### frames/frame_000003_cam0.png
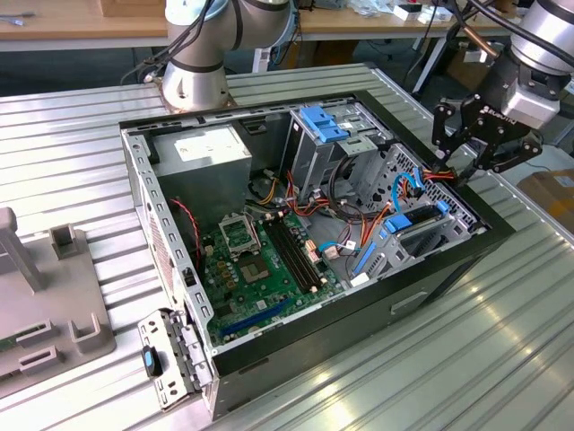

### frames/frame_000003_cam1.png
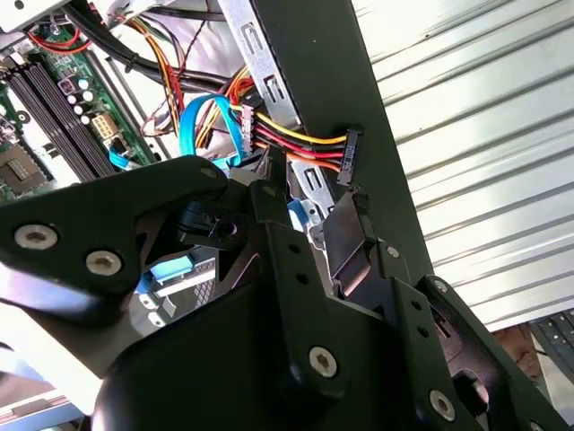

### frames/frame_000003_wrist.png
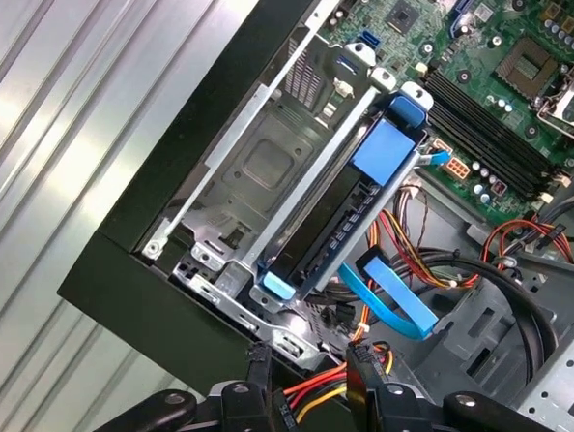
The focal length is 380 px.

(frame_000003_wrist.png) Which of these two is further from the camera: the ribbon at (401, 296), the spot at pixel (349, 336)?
The spot at pixel (349, 336).
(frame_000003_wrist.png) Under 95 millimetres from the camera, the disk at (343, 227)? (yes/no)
No.
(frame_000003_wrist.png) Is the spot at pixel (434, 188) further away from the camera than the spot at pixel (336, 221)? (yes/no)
Yes.
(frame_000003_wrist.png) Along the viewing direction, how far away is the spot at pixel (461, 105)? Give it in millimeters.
324 millimetres.
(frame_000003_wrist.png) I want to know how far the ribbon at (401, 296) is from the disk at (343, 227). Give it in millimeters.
48 millimetres.
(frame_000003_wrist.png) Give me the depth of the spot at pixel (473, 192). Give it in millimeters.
333 millimetres.
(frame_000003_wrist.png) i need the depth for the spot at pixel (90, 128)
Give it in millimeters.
338 millimetres.
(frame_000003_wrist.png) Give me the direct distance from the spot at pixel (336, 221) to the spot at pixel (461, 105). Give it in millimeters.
203 millimetres.
